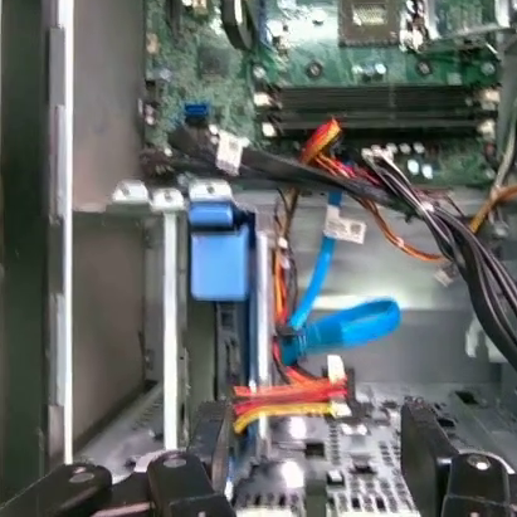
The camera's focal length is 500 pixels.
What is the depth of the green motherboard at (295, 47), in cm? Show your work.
Physical size ≈ 23.6 cm
Endpoints: (148, 46), (492, 49)
Size in the image = √((492 - 148)² + (49 - 46)²) = 344 px
Depth = focal length × physical size / size in the image = 500 × 23.6 / 344 = 34.3 cm
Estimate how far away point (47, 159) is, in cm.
19.7
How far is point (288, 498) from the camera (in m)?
0.212
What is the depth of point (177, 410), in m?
0.211
